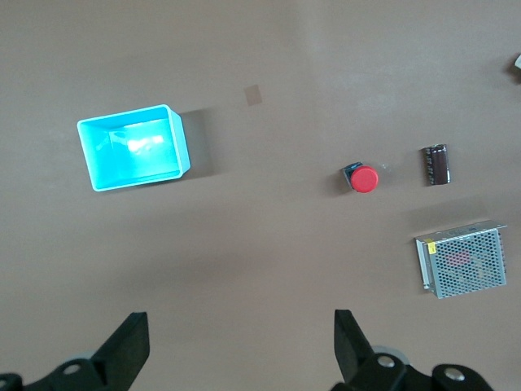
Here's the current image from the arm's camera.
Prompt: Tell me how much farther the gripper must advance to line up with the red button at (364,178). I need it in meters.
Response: 0.296

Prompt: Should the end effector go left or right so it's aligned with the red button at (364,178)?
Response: right

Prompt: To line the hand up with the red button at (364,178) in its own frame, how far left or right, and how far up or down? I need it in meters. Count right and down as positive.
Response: 0.155, -0.066

